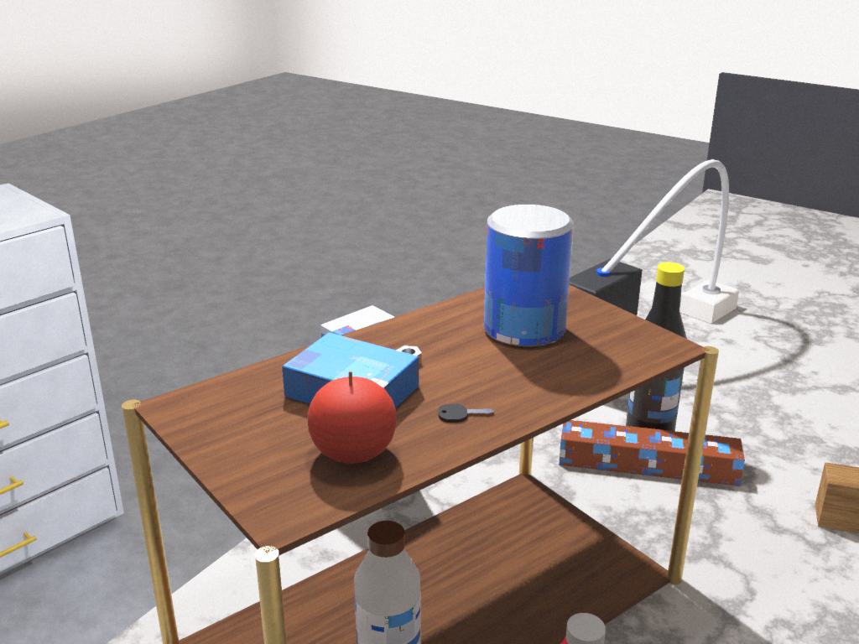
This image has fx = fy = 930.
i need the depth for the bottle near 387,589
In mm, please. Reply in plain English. The bottle near 387,589 appears at a camera distance of 749 mm.
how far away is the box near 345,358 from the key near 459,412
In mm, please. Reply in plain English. As the crow flies, the key near 459,412 to the box near 345,358 is 102 mm.
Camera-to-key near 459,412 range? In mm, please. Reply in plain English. From the viewpoint of this photo, the key near 459,412 is 721 mm away.
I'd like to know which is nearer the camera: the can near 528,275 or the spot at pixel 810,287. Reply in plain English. Of the can near 528,275 and the spot at pixel 810,287, the lower depth value goes to the can near 528,275.
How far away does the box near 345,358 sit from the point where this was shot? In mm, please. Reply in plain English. Seen from the camera, the box near 345,358 lies at a depth of 744 mm.
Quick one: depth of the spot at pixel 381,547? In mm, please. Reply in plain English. From the viewpoint of this photo, the spot at pixel 381,547 is 741 mm away.
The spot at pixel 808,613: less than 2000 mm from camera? yes
